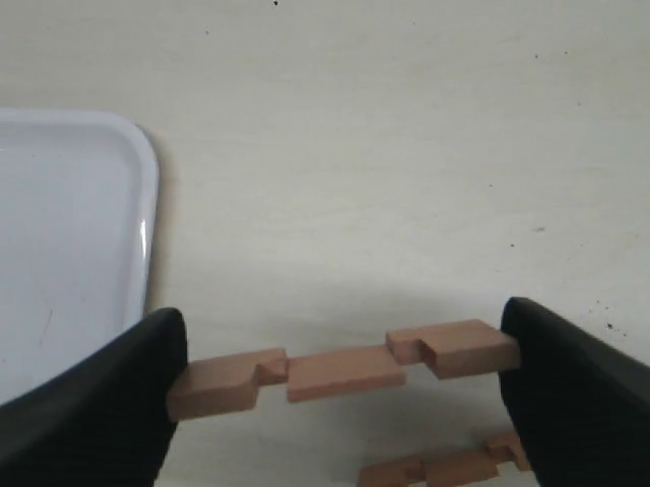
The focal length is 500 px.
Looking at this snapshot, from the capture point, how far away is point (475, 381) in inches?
7.81

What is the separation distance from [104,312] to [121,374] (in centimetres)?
15.1

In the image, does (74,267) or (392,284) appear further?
(74,267)

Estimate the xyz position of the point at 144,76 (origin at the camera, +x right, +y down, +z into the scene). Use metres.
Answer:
(-0.086, -0.070, 0.241)

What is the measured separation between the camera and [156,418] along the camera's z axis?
103 mm

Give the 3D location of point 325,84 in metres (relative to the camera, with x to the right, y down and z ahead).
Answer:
(0.001, -0.063, 0.227)

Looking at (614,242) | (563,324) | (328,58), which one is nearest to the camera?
(563,324)

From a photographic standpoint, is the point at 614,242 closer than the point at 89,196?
Yes

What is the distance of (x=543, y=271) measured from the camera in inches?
7.89

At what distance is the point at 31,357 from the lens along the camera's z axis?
0.745ft

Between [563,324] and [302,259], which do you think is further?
[302,259]

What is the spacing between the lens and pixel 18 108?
248mm

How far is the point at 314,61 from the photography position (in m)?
0.229

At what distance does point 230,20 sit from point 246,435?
0.187 m

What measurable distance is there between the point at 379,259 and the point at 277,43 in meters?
0.111

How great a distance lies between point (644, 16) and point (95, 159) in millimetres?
248

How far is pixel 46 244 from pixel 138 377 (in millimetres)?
170

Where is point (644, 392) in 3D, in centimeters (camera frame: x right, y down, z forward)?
(4.7, 2.5, 7.5)

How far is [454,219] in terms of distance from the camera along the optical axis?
20.9 cm

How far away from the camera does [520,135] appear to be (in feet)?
0.689

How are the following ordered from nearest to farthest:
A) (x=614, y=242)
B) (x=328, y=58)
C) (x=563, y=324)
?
(x=563, y=324), (x=614, y=242), (x=328, y=58)

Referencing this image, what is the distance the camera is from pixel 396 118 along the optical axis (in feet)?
0.719
